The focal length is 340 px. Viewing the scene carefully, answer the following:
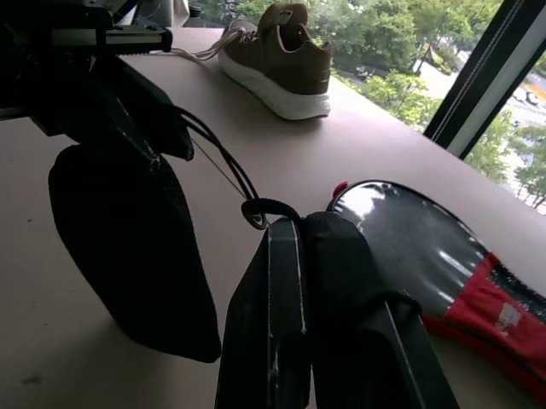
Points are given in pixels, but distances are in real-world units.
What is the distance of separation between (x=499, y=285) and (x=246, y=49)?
42.8 centimetres

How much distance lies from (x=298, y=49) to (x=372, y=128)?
8.00 inches

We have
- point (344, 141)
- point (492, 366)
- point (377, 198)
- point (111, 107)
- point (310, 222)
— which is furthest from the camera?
point (344, 141)

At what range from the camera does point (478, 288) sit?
0.965 feet

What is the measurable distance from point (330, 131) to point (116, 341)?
40.0 cm

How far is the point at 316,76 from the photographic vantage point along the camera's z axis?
0.436 m

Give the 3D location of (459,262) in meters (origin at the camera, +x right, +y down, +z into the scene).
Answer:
(0.181, 0.055, 0.317)

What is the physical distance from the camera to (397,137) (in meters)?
0.566

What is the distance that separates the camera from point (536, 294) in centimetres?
30.2

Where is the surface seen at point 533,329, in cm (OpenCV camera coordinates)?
(21.1, 10.0, 26.5)

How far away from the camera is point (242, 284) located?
0.068m

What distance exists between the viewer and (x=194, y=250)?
0.151 meters

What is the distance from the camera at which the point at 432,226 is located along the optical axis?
1.139 ft

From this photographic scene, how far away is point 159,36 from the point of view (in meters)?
0.181

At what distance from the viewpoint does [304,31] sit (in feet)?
1.509

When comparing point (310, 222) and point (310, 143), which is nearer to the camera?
point (310, 222)

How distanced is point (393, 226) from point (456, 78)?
520 mm

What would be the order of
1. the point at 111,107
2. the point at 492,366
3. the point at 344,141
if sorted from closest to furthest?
the point at 111,107 < the point at 492,366 < the point at 344,141

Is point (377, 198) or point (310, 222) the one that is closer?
point (310, 222)

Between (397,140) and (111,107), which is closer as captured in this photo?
(111,107)

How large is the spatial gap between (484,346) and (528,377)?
0.100 ft

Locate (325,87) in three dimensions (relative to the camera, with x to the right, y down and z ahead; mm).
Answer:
(75, -155, 444)

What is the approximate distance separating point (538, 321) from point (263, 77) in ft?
1.351
